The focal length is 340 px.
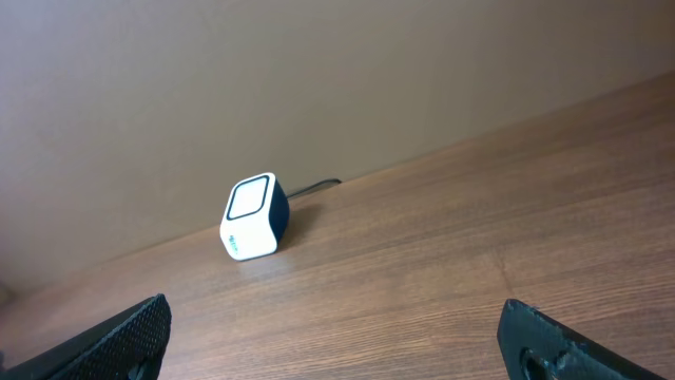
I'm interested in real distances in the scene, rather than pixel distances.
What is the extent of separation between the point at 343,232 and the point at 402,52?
0.293 meters

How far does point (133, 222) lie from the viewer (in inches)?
28.91

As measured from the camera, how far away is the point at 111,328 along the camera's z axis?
72mm

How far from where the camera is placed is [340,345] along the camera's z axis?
1.051ft

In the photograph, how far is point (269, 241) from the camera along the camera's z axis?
511 millimetres

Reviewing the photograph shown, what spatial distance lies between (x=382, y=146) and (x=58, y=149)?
62.6cm

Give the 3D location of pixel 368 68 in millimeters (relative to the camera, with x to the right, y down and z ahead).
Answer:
(55, -192, 546)

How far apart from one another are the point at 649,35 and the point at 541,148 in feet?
0.770

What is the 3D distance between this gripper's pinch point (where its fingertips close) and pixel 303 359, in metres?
0.264

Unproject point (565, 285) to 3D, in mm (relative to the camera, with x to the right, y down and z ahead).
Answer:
(192, 80, 281)

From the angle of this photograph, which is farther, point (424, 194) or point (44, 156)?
point (44, 156)

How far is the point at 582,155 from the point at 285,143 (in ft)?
1.463

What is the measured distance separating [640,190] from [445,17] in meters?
0.335

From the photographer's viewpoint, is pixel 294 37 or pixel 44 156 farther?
pixel 44 156

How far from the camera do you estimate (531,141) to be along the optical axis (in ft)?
1.641

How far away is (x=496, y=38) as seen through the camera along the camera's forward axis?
20.07 inches

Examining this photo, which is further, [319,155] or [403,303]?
[319,155]

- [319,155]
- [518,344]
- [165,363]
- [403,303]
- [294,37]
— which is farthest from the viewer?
[319,155]

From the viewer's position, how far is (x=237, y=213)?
534 mm

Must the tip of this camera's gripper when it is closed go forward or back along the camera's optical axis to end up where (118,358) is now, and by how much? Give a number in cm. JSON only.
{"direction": "back", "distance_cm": 2.2}

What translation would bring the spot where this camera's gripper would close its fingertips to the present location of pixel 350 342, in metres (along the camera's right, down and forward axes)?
(0.015, 0.109, 0.224)

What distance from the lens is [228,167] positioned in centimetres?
65.2

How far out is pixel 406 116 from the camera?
57.9cm

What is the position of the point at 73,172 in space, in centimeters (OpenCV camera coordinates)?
(-52.8, -3.3, 68.5)

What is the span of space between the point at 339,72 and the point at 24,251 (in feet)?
2.799

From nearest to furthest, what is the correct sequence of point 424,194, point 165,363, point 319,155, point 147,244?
1. point 165,363
2. point 424,194
3. point 319,155
4. point 147,244

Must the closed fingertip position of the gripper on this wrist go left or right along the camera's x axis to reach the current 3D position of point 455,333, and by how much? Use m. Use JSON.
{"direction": "right", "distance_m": 0.101}
